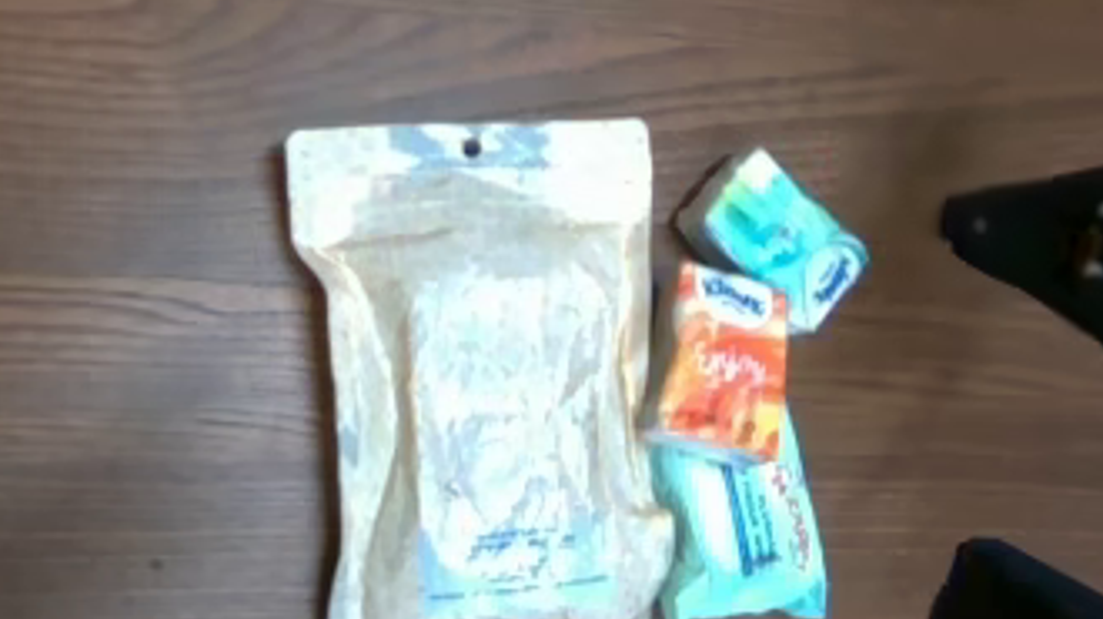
Question: Which thirds line would the small orange carton near (726,373) have to cross the centre of the frame to reach: left or right? Answer in JSON.
Answer: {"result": "left"}

Question: If I push the small orange carton near (726,373) from its left side, will it move toward the centre or away from the centre of the photo? Answer in JSON.
Answer: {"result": "away from the centre"}

